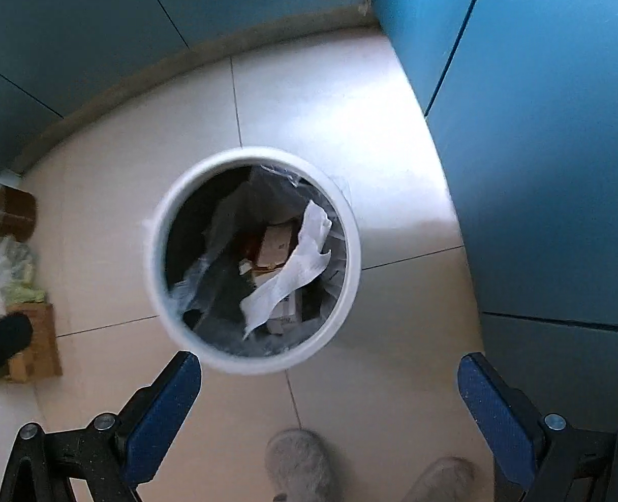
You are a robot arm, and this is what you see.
**Question:** does the camera sit more than 70 cm from the surface at (472, 230)
**Answer:** no

**Question:** how far apart the paper towel near (301, 266) and the surface at (249, 268)
Give it in centimetres.
**Answer:** roughly 12 cm

**Question:** Estimate how far from the lens the surface at (138, 242) is. Give it in centimetres.
**Answer:** roughly 59 cm

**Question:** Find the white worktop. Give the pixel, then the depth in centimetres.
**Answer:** not in the image

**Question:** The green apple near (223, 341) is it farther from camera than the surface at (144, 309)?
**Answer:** green apple not found

